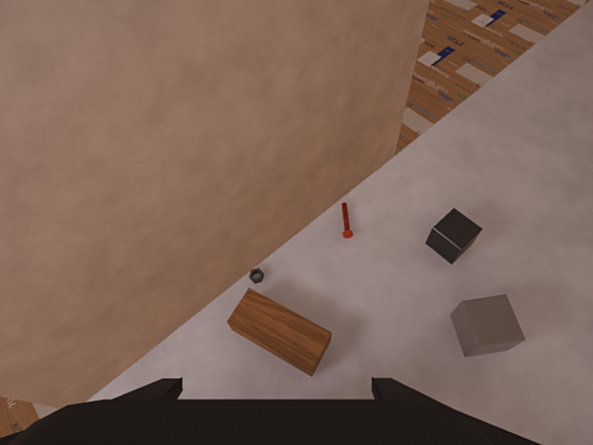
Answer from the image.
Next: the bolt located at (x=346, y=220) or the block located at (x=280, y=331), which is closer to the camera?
The block
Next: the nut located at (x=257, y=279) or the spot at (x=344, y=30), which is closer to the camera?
The nut located at (x=257, y=279)
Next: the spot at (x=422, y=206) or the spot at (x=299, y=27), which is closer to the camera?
The spot at (x=422, y=206)
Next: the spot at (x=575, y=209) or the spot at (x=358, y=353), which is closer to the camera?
The spot at (x=358, y=353)
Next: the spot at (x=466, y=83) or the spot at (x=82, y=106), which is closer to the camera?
The spot at (x=82, y=106)
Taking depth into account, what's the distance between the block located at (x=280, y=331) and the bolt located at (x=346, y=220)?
14.0 centimetres
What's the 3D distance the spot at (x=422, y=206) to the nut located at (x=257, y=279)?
19.4 centimetres
